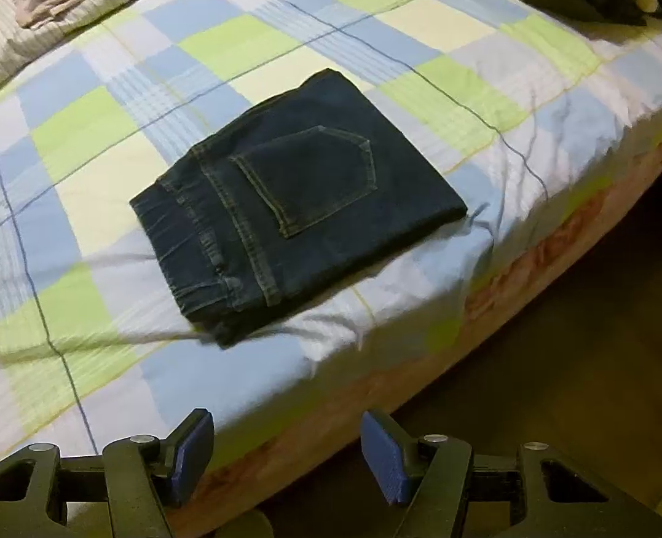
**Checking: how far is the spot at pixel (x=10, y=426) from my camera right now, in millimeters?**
About 357 millimeters

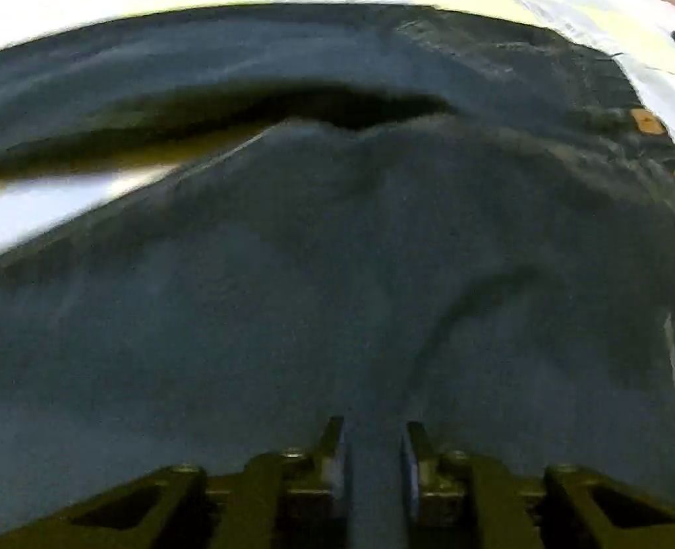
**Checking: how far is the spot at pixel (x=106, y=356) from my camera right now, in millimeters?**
About 159 millimeters

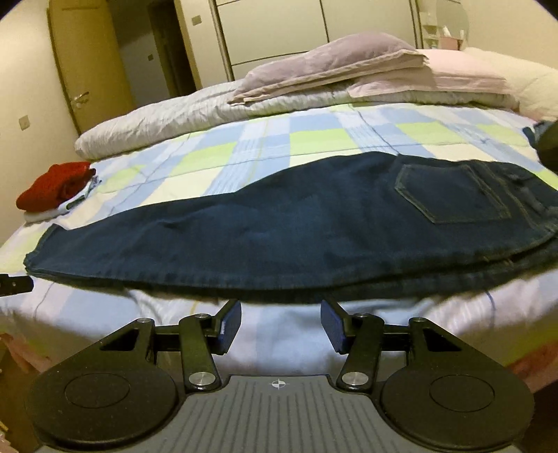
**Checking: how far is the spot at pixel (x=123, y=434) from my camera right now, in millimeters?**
About 35 millimeters

